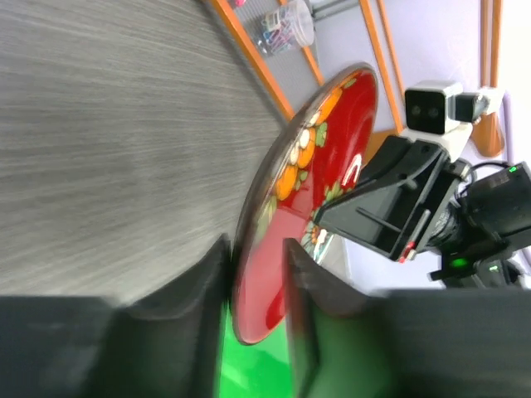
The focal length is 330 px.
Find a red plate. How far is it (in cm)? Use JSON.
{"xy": [312, 163], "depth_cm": 18.7}
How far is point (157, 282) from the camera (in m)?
0.281
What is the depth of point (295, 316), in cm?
8.4
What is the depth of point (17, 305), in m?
0.033
